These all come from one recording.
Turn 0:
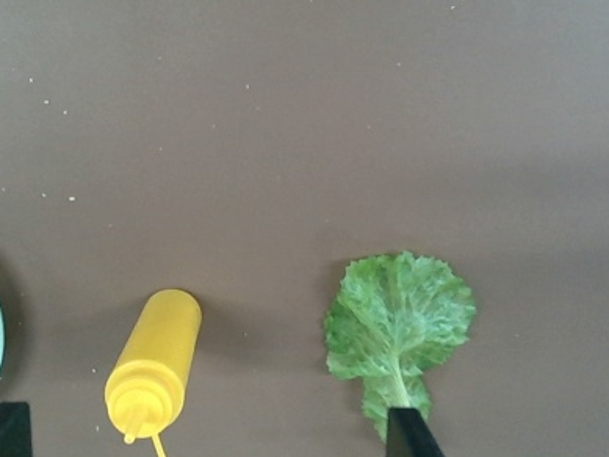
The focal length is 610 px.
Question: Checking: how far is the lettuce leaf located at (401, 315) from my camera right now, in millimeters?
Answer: 478 millimetres

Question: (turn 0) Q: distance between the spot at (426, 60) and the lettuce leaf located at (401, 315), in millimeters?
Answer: 194 millimetres

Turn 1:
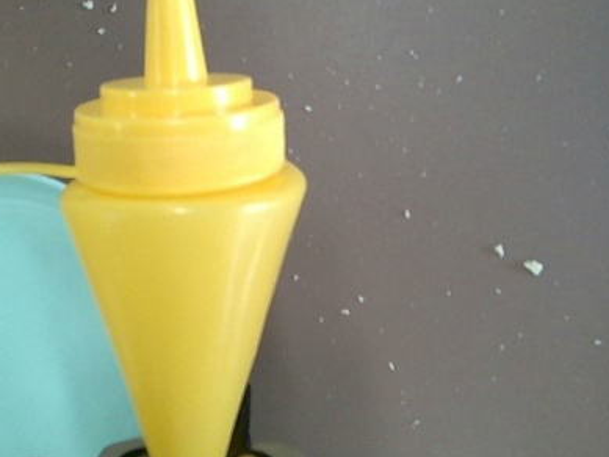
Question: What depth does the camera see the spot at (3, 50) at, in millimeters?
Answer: 289 millimetres

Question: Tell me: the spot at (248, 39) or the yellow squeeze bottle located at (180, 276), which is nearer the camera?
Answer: the yellow squeeze bottle located at (180, 276)

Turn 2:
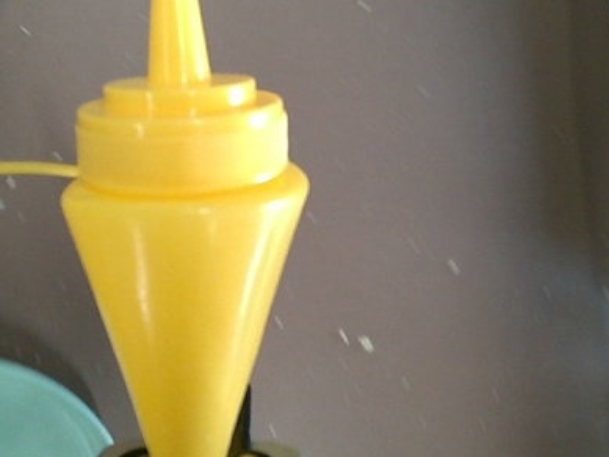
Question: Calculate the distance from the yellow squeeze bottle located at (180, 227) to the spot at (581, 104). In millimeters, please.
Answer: 401 millimetres

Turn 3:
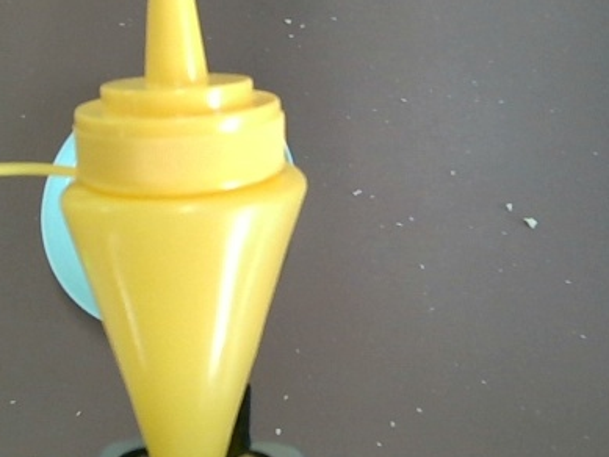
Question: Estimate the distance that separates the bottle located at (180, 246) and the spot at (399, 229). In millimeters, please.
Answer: 357 millimetres

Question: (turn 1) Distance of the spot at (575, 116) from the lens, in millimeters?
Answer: 290 millimetres

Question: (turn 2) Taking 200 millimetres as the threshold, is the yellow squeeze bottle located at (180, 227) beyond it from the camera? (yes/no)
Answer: no

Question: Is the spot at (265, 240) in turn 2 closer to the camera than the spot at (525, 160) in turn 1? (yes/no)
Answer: yes

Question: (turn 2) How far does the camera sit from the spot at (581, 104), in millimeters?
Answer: 427 millimetres

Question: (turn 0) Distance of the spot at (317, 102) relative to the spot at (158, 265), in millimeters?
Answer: 180 millimetres

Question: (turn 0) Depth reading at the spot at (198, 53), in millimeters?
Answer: 444 millimetres

